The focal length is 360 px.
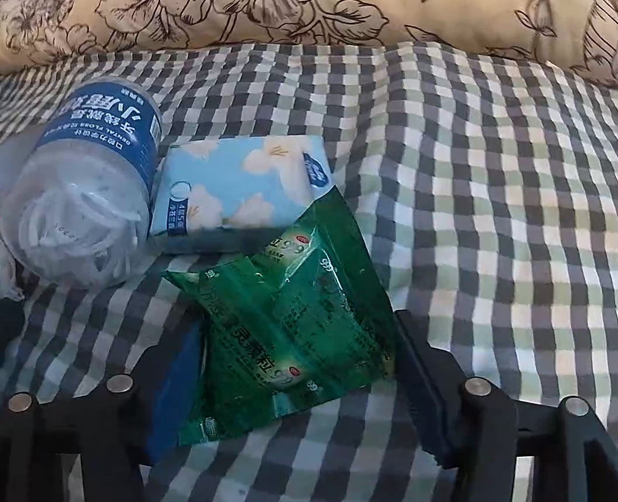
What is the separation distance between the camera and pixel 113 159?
118 millimetres

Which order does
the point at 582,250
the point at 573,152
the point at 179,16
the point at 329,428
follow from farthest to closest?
the point at 179,16, the point at 573,152, the point at 582,250, the point at 329,428

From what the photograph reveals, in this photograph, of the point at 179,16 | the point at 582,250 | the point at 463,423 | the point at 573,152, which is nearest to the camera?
the point at 463,423

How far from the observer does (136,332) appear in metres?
0.128

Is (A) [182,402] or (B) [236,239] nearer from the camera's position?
(A) [182,402]

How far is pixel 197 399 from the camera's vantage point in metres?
0.103

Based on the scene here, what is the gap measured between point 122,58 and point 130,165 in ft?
0.616

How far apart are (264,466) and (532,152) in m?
0.187

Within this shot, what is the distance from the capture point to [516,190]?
152mm

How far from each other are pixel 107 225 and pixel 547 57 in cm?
28.2

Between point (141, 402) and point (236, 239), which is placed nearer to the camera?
point (141, 402)

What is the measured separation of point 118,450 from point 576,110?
26.5cm

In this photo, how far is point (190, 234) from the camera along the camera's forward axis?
135 mm

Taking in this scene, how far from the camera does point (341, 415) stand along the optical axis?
109 millimetres

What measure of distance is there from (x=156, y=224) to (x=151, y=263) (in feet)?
0.064

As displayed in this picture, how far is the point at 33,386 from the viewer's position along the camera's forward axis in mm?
114

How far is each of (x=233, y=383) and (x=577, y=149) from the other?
0.673 ft

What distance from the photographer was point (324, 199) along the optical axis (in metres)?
0.127

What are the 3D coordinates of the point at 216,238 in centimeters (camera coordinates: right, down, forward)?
(-3.6, -0.4, 13.8)

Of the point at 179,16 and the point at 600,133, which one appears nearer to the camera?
the point at 600,133

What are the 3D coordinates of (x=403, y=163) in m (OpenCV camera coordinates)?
(0.043, -0.039, 0.158)

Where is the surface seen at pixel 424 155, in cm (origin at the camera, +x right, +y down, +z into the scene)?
(5.5, -4.5, 16.3)

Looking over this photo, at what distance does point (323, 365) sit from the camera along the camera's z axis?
0.362 feet
